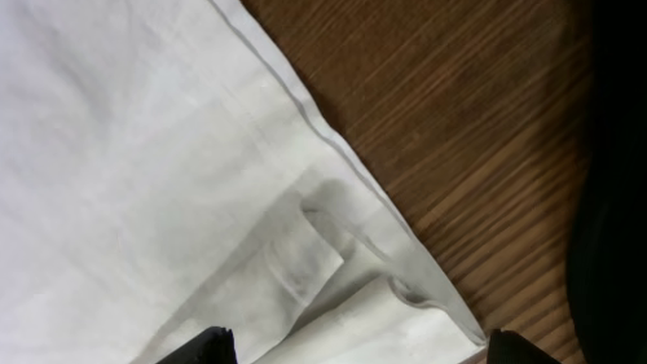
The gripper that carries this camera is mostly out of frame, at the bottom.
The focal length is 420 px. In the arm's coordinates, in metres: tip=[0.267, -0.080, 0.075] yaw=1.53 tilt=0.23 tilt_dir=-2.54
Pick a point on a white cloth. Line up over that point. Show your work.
White cloth: pixel (171, 209)
Where the gripper would land: (390, 229)
Gap right in the picture ≈ -0.100 m
Gap up in the picture ≈ 0.003 m
Picture right, in the arm's axes = (cos(yaw), sin(yaw)) = (cos(1.53), sin(1.53)) = (0.041, 0.999)
Picture up, in the arm's axes = (-sin(yaw), cos(yaw)) = (-0.999, 0.041)
Move = gap right · picture right + gap up · picture up = -0.100 · (0.041, 0.999) + 0.003 · (-0.999, 0.041) = (-0.007, -0.100) m
Target = tip + move = (0.267, -0.080) + (-0.007, -0.100) = (0.260, -0.180) m
Length of the move = √((-0.007)² + (-0.100)²) = 0.100 m
Lined up already (within 0.02 m)? 0.100 ≥ 0.02, so no
